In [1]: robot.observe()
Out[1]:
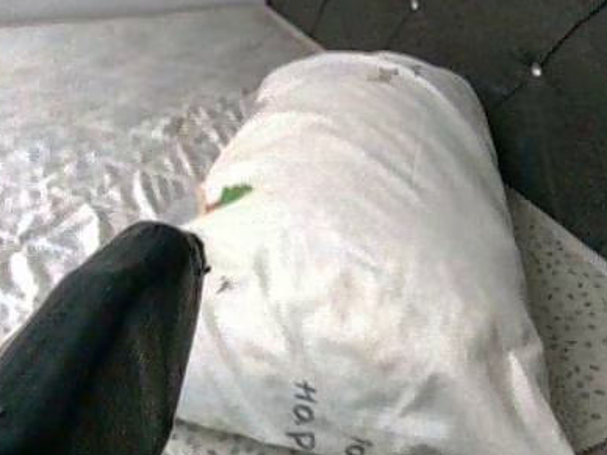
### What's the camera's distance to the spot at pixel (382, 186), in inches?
21.2 in

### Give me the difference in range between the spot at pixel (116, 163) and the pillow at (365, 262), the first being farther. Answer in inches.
16.5 in

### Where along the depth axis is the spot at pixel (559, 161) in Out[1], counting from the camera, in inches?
28.6 in

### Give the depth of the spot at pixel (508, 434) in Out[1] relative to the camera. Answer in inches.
16.4 in

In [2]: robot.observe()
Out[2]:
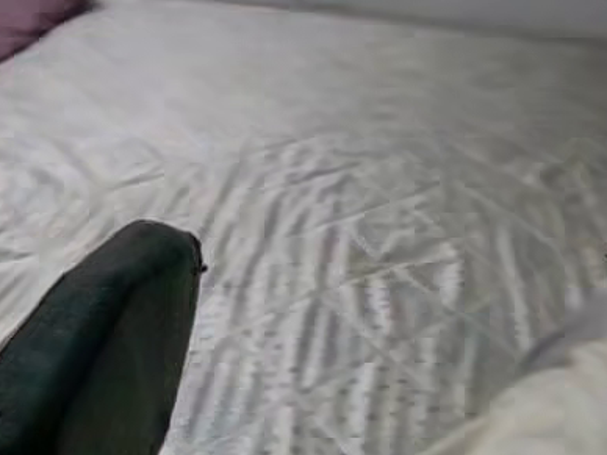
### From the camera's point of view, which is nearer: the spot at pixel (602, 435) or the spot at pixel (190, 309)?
The spot at pixel (190, 309)

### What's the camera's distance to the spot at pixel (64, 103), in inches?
37.7 in

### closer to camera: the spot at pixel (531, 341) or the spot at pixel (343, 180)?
The spot at pixel (531, 341)

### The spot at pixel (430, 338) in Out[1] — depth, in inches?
17.1 in

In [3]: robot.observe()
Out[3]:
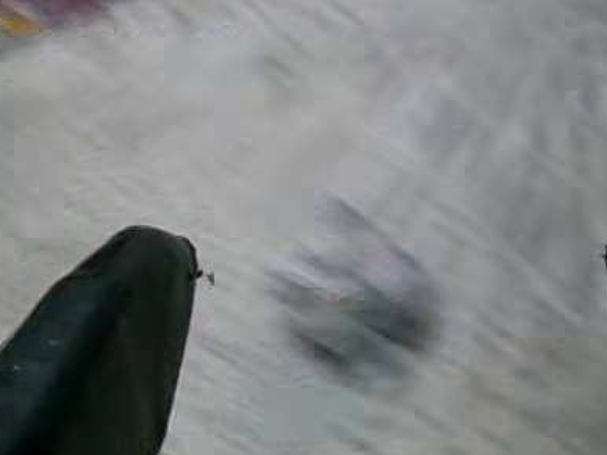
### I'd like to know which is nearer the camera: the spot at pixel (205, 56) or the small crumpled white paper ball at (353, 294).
The small crumpled white paper ball at (353, 294)

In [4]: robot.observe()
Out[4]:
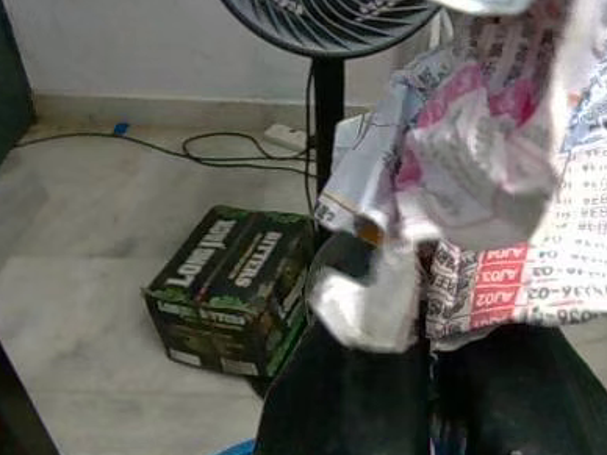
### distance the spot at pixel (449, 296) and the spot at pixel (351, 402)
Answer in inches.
0.6 in

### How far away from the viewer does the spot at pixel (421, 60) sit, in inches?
2.7 in

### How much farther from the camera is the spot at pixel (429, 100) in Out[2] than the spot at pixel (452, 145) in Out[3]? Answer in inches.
20.1 in

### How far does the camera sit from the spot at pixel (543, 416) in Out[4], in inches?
2.4 in

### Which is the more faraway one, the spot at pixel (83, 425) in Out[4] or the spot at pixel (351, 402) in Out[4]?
The spot at pixel (83, 425) in Out[4]

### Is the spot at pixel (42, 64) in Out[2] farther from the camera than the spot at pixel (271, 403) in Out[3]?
Yep

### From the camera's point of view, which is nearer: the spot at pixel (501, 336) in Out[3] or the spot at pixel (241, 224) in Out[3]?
The spot at pixel (501, 336) in Out[3]

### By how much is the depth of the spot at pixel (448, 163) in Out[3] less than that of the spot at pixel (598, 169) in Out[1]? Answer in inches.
7.6 in

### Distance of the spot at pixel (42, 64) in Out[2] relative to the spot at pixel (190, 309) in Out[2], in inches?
42.4 in

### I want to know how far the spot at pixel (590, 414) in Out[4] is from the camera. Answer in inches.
2.4 in

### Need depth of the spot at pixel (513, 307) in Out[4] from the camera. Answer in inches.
2.4 in

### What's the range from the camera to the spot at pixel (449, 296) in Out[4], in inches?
2.5 in

